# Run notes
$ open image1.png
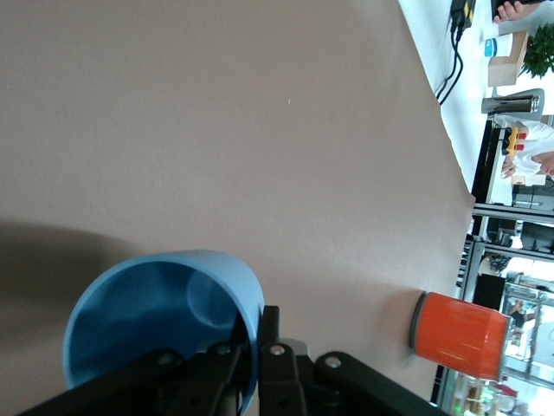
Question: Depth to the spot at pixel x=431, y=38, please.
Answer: 70.7 cm

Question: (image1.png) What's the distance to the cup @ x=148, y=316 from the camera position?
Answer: 17.6 cm

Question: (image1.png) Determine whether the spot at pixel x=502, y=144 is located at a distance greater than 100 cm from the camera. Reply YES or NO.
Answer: YES

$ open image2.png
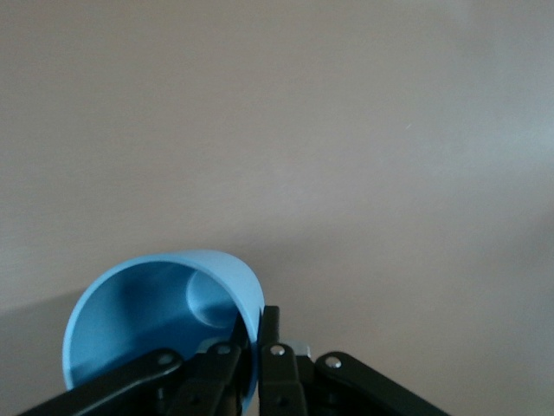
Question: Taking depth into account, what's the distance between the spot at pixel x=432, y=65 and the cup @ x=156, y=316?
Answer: 46.7 cm

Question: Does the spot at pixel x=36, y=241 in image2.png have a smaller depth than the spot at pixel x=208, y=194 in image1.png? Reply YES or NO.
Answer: YES

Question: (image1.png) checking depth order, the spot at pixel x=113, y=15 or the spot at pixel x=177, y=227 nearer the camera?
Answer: the spot at pixel x=113, y=15

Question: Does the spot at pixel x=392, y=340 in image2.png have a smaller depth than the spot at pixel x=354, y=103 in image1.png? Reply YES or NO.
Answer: YES

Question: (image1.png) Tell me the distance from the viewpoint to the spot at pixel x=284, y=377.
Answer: 9.9 cm

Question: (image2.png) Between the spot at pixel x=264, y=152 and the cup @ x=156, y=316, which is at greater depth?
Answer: the spot at pixel x=264, y=152

